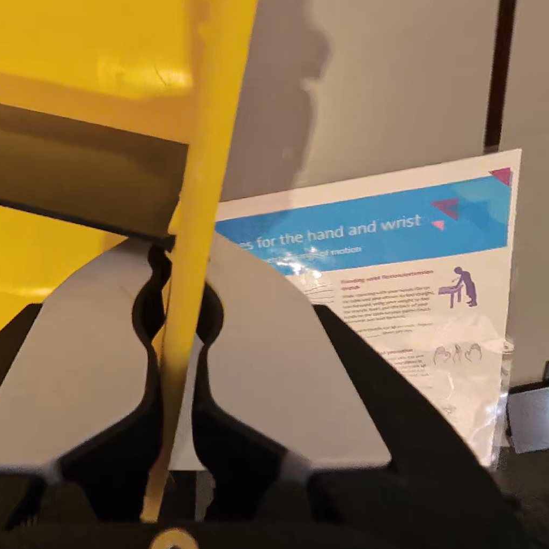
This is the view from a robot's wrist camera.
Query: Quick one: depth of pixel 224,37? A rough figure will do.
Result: 0.07 m
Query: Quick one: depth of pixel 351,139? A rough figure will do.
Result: 0.28 m
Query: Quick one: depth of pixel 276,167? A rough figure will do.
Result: 0.28 m
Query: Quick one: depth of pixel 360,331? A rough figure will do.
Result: 0.35 m
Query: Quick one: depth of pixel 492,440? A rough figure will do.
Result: 0.41 m
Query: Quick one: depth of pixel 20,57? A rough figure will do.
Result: 0.14 m
